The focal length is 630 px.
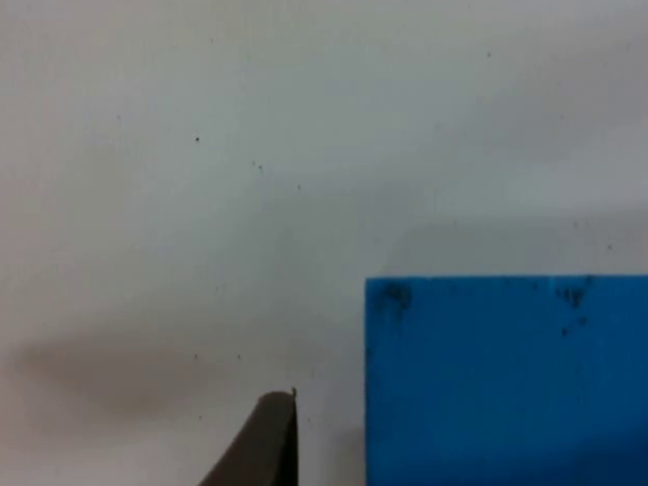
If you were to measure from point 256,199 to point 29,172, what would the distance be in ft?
0.177

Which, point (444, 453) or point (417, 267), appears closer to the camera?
point (444, 453)

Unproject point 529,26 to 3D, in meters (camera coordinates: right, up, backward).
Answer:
(0.046, 0.048, -0.145)

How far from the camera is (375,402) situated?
8.9 cm

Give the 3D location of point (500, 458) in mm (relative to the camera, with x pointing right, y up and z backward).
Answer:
(24, -30, -87)

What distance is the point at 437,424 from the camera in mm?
88

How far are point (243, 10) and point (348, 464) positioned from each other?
4.17 inches

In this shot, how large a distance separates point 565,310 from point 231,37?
0.101 m

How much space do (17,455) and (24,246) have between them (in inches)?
1.87

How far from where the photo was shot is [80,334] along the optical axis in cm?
14.5

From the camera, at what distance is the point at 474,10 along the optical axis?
14.6 centimetres

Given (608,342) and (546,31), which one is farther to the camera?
(546,31)

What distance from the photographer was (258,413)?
0.105 meters

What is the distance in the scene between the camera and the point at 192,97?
15.0cm

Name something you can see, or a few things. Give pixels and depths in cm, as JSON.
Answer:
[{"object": "white table", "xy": [253, 152], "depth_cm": 14.7}, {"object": "blue cube", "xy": [511, 385], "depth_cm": 8.8}]

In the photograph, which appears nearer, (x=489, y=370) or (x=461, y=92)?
(x=489, y=370)

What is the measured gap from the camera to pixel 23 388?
0.476 feet

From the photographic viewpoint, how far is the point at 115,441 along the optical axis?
14.2cm
